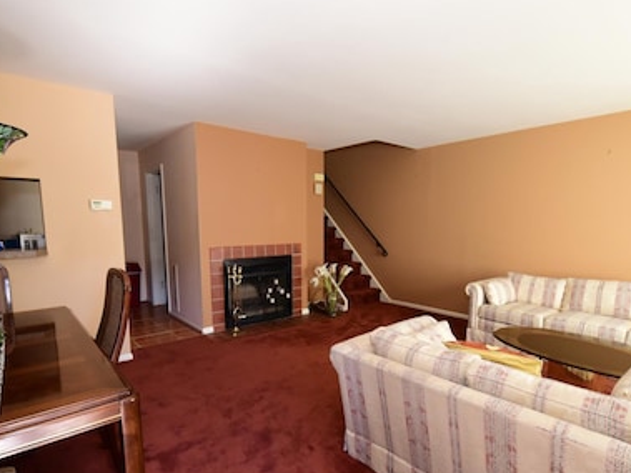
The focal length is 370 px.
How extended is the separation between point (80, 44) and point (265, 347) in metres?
2.74

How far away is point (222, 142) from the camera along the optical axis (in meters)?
4.23

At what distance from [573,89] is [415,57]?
1.47m

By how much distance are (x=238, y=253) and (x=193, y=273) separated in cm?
55

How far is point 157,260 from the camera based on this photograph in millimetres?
5618

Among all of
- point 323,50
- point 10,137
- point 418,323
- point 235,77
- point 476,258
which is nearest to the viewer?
point 10,137

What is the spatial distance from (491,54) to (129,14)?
207 centimetres

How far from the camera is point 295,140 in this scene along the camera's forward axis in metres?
4.83

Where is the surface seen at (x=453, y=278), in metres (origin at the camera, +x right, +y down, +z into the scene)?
(1.85, 0.59, 4.74)

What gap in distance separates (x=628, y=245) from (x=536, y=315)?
1146mm

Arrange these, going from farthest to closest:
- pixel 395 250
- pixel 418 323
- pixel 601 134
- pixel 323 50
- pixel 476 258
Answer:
pixel 395 250
pixel 476 258
pixel 601 134
pixel 323 50
pixel 418 323

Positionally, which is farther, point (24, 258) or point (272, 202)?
point (272, 202)

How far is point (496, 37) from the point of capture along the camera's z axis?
2138 millimetres

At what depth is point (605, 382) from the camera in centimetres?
222

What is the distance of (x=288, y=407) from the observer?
246 cm

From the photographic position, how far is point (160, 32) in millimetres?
2186

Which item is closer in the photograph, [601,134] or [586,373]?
[586,373]

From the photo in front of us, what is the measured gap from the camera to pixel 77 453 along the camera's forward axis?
2042 millimetres

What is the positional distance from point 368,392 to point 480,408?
0.56 meters

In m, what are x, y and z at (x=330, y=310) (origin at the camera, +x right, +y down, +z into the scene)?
(0.23, 1.01, 4.80)

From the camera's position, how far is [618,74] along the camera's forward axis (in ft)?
8.49

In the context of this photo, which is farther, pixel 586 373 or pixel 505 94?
pixel 505 94

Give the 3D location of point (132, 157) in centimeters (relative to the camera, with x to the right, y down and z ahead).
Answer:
(-271, -114, 585)
